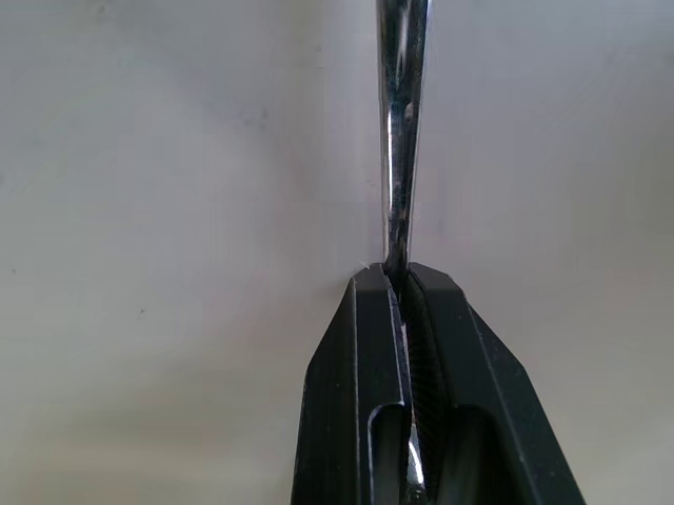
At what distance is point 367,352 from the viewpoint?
66 mm

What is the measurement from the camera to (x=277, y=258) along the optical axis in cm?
9.9

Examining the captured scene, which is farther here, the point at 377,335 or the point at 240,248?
the point at 240,248

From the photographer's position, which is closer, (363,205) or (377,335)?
(377,335)

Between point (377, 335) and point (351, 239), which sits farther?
point (351, 239)

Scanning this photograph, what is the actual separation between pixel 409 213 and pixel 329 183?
0.020 meters

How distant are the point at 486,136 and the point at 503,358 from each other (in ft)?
0.182

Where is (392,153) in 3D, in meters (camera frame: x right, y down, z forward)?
(0.013, -0.021, 0.089)

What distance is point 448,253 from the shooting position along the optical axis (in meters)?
0.105

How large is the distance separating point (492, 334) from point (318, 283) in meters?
0.045

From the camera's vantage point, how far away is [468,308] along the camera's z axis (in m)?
0.073

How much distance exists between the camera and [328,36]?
0.285 feet

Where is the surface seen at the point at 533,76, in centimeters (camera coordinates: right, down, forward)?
(4.7, -4.1, 9.6)

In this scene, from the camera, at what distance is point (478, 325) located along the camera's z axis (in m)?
0.070

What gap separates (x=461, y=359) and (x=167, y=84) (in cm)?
7.6

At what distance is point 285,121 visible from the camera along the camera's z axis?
0.091 metres

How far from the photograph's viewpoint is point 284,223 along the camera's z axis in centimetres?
9.7

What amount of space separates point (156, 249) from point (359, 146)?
0.051 m

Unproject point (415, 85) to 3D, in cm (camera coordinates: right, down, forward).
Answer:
(1.6, -3.3, 8.2)

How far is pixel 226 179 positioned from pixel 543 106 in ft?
0.253

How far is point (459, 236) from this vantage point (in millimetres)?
104
